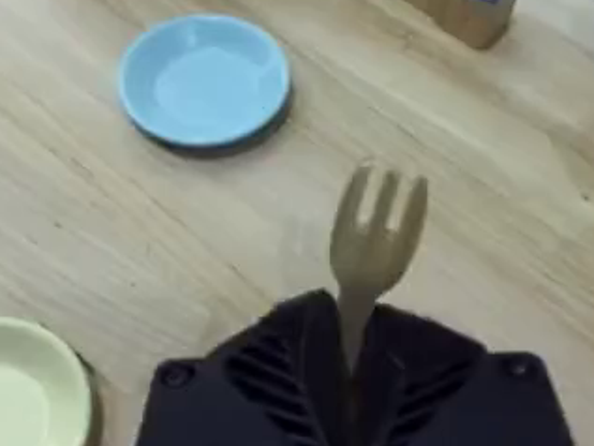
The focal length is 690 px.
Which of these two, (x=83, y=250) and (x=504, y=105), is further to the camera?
(x=504, y=105)

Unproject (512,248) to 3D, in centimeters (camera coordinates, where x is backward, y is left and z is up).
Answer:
(-29.1, -9.3, -1.1)

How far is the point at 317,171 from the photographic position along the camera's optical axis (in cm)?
31.1

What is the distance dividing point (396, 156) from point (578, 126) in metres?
0.09

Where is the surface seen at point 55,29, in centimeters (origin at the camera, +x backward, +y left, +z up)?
(-35.4, 11.9, 9.6)

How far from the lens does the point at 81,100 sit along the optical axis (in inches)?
13.03

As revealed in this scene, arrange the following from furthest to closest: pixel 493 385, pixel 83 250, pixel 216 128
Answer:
1. pixel 216 128
2. pixel 83 250
3. pixel 493 385

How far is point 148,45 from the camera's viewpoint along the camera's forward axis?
33.5 centimetres

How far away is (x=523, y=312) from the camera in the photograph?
276 millimetres

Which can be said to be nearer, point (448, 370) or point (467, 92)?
point (448, 370)

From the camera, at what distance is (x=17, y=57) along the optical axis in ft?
1.13

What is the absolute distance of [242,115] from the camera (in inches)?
12.56

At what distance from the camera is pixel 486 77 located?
0.34 m

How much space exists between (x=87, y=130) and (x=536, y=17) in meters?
0.24

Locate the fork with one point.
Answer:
(371, 248)

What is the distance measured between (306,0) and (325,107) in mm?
72

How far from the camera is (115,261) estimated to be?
28.7cm

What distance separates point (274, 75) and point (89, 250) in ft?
0.38
